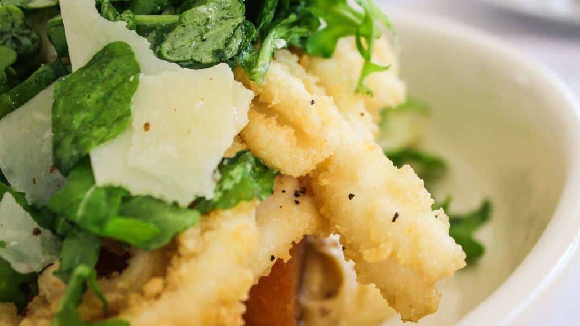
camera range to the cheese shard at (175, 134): 18.9 cm
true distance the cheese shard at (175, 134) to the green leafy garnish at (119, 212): 1.9 cm
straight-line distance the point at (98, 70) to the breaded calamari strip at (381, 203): 6.5 cm
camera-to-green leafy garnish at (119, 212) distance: 18.3 cm
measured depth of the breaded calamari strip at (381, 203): 20.3 cm
